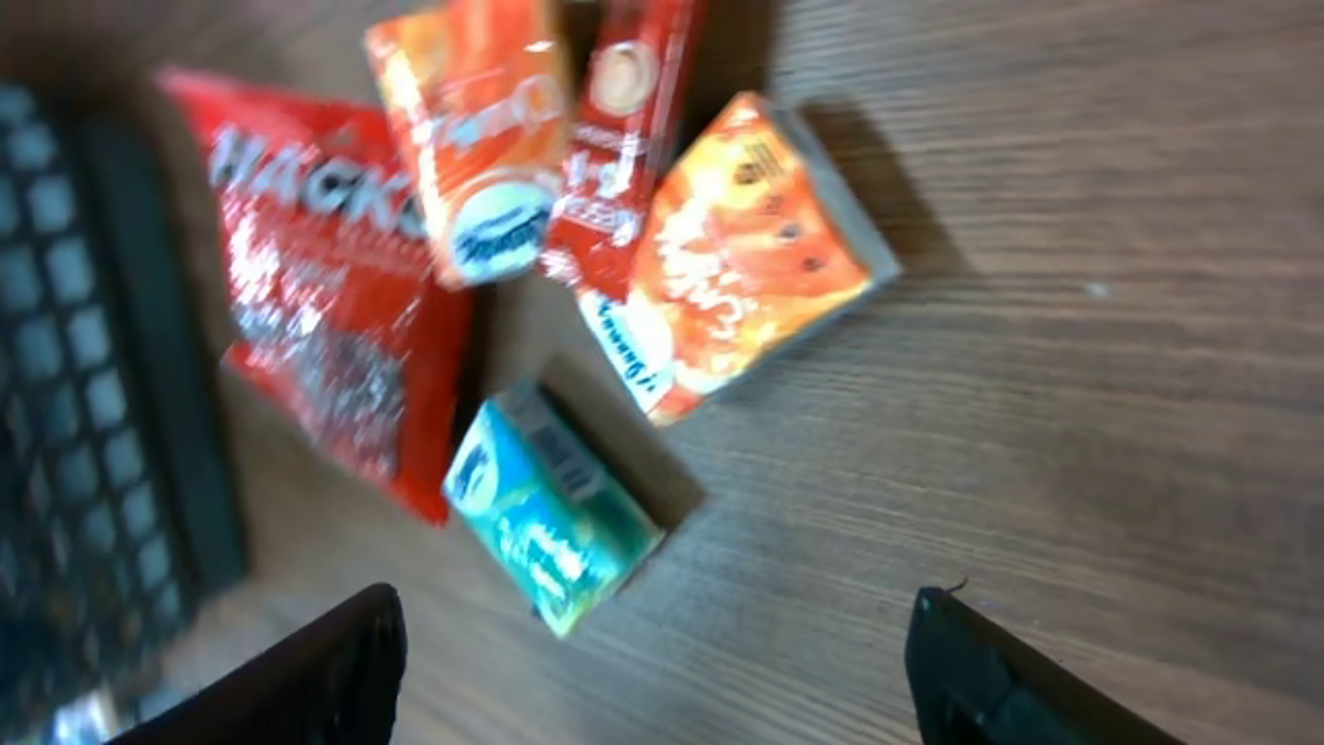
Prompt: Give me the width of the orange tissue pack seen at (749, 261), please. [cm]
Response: 5.9

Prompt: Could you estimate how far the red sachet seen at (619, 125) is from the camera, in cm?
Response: 16.3

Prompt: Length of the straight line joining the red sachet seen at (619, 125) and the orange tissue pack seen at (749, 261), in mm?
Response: 49

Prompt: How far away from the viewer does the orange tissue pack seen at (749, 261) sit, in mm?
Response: 149

